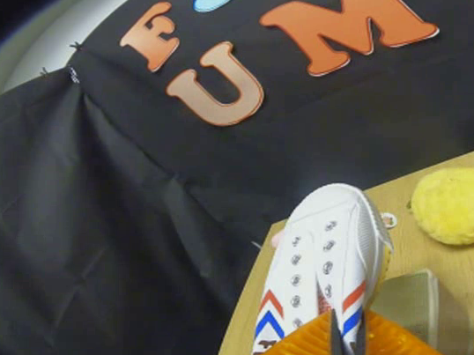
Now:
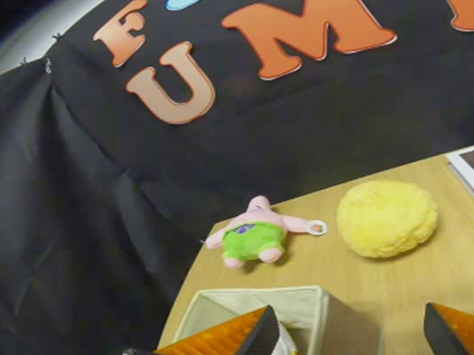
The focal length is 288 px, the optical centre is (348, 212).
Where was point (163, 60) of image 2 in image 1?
[204, 61]
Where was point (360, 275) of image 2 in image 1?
[443, 263]
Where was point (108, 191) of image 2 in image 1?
[154, 199]
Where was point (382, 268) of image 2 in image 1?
[465, 255]
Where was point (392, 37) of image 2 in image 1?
[435, 30]
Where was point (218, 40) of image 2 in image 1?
[259, 38]
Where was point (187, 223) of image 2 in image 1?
[240, 226]
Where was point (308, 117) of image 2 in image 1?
[362, 111]
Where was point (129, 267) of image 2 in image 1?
[180, 274]
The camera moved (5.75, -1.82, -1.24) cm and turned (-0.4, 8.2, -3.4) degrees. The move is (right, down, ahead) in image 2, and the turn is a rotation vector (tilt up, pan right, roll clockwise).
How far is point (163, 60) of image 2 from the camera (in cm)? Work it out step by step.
Match in image 1: (204, 61)
Lens distortion: too large to triangulate
Depth ≈ 56.9 cm
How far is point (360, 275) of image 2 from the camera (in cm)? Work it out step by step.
Match in image 1: (443, 263)
Lens distortion: too large to triangulate
Depth ≈ 44.4 cm
